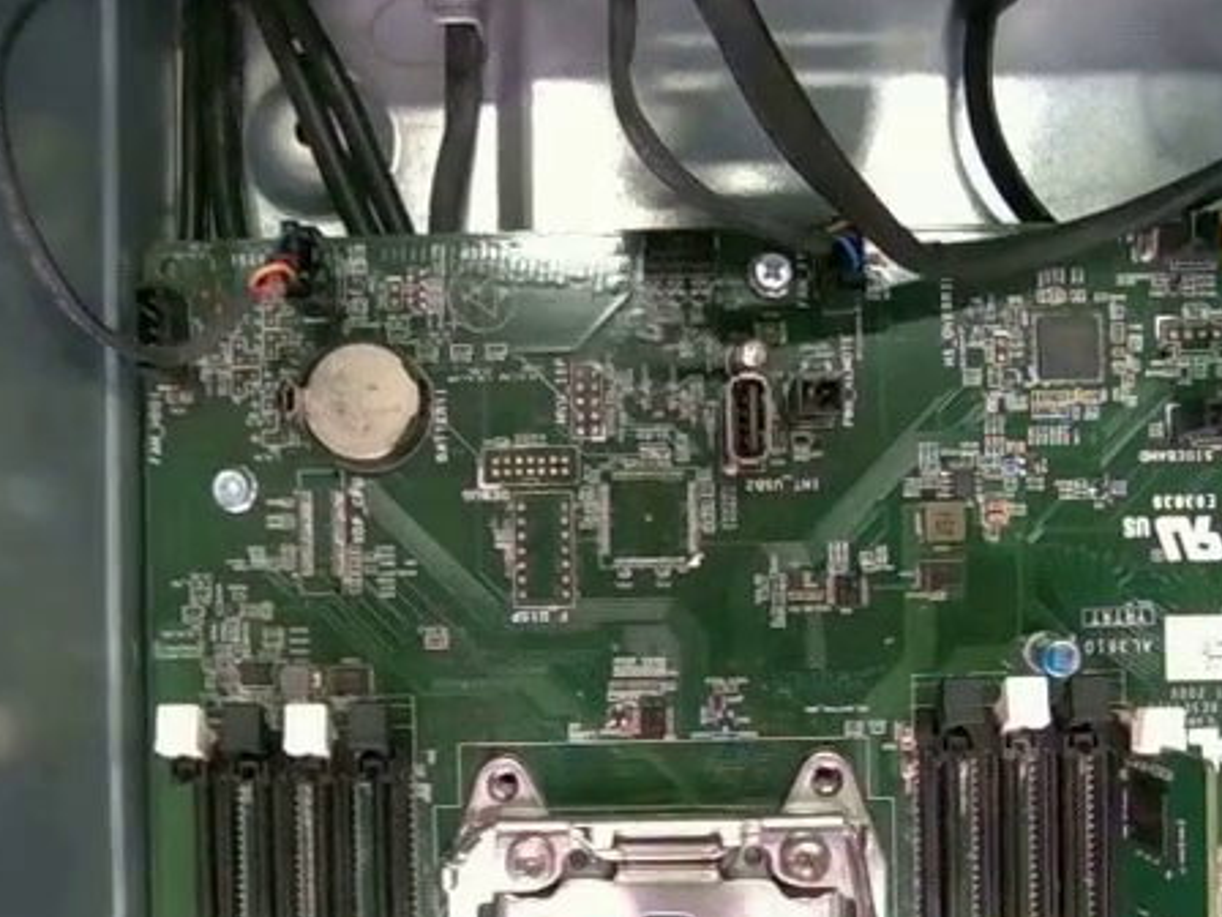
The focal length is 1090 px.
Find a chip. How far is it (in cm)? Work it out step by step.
Pixel: (1067, 339)
Opposite edges: (1069, 312), (1069, 380)
Size in pixels = 380 − 312 = 68 px
Real size ≈ 1.2 cm
Distance = focal length × real size ÷ size in pixels = 1090 × 1.2 ÷ 68 = 19.2 cm
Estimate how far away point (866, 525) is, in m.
0.189
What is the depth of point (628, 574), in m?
0.189
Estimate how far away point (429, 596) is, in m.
0.189
